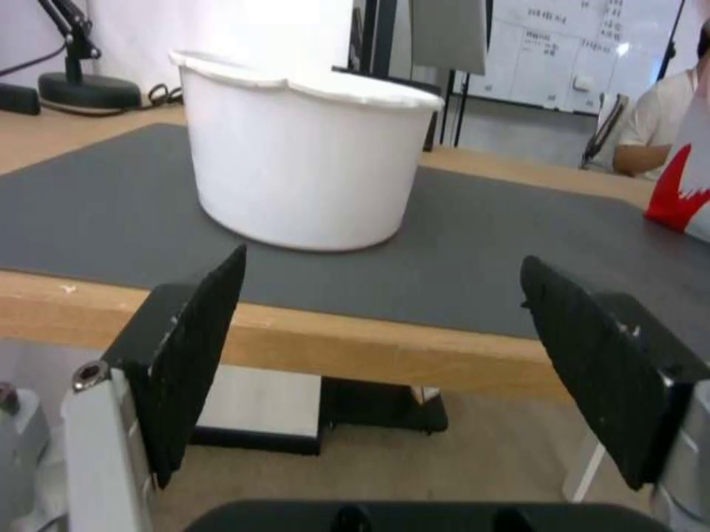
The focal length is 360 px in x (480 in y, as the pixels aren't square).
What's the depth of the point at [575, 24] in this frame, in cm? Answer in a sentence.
From the viewpoint of this photo, the point at [575, 24] is 275.4 cm away.
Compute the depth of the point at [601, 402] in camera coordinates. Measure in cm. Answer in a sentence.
Relative to the camera, the point at [601, 402] sits at a depth of 9.0 cm.
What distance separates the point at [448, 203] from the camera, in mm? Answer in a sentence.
From where the picture was taken, the point at [448, 203] is about 447 mm away.
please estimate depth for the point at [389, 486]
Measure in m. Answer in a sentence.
The camera sees the point at [389, 486] at a depth of 1.115 m.
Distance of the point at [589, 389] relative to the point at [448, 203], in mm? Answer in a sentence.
As the crow flies, the point at [448, 203] to the point at [589, 389] is 366 mm.
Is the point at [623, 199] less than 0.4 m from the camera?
no
